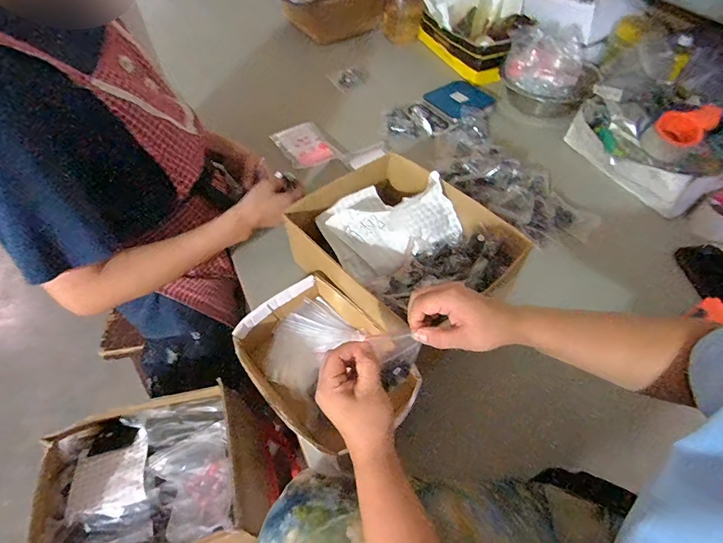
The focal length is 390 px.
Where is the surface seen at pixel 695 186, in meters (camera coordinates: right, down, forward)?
(0.650, -0.165, 0.755)

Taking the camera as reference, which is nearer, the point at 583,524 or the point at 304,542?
the point at 304,542

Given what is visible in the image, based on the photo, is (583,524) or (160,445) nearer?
(583,524)

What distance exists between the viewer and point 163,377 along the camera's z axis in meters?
0.923

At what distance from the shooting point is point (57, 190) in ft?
1.570

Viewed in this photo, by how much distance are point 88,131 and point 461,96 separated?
0.862m

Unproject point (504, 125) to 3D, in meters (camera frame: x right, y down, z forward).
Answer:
(0.367, -0.374, 0.997)

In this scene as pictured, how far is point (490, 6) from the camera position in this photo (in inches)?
47.50

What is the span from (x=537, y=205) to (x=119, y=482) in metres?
0.897

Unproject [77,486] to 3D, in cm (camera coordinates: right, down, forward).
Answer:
(-48.4, 36.6, 66.3)

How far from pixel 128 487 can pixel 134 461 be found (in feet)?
0.176

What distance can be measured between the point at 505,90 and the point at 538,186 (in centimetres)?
38.8

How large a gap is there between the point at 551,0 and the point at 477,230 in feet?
2.921

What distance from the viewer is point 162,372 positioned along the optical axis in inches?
35.97

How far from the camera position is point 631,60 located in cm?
102.0

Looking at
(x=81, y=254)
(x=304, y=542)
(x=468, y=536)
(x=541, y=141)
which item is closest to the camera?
(x=304, y=542)

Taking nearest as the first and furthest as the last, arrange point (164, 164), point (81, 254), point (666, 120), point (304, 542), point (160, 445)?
point (304, 542)
point (81, 254)
point (164, 164)
point (160, 445)
point (666, 120)

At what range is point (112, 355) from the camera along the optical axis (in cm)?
99.7

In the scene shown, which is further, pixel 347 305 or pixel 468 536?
pixel 347 305

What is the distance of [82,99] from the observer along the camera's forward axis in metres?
0.490

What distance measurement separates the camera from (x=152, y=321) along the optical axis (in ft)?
2.397

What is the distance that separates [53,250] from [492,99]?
102.8 centimetres

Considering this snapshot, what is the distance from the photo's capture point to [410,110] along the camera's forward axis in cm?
103.1
